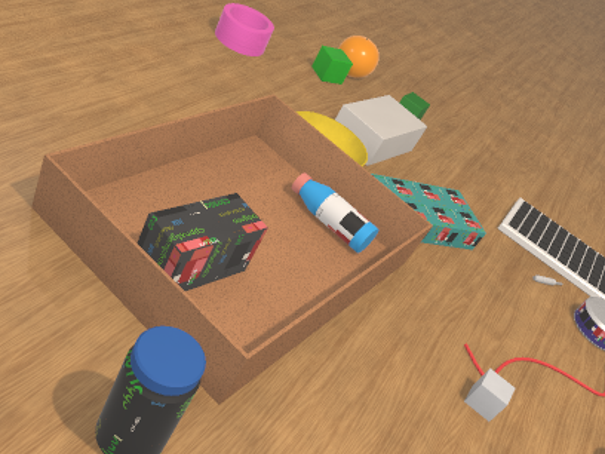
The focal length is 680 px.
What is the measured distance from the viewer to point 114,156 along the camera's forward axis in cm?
77.7

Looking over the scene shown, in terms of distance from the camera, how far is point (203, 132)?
0.90 meters

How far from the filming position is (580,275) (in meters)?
1.12

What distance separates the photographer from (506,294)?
101.0cm

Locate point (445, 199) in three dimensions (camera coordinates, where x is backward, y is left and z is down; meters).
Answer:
(-1.062, -0.220, -0.042)

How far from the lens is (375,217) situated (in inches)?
37.58

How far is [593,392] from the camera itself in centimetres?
92.0

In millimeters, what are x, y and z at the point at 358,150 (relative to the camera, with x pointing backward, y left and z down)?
(-1088, -87, -122)

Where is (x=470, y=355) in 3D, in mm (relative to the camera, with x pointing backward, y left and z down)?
(-864, -211, 162)

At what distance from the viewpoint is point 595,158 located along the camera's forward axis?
62.96 inches

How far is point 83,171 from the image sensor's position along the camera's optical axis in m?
0.75

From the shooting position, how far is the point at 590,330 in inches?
39.57
